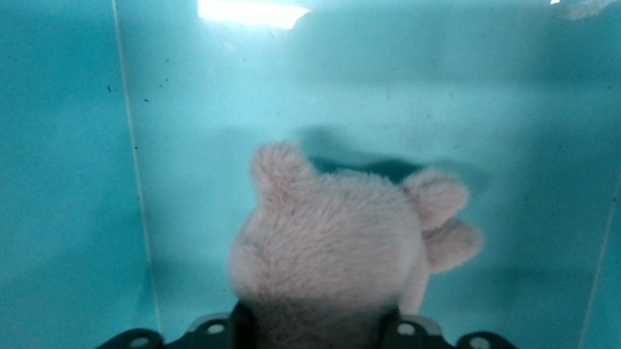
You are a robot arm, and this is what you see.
**Question:** How far away does the small grey plush toy sit from the point where this was shot in inches? Digits only.
**Answer:** 5.0

**Question:** Exercise: find the lateral displacement from the fingertips to the blue container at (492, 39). In inches, please.
**Answer:** right: 2.7

**Question:** how far to strafe and how far to raise or lower to aim at the small grey plush toy
In inches, please.
**Answer:** right: 0.3, then up: 1.4

**Question:** How far should the fingers shift up or down, in the wrist frame, to be in line with the blue container in inches?
**Answer:** up: 4.2

**Question:** Measured only along the gripper's pointing direction, how far away from the fingertips is the blue container in inches? Digits only.
**Answer:** 0.5

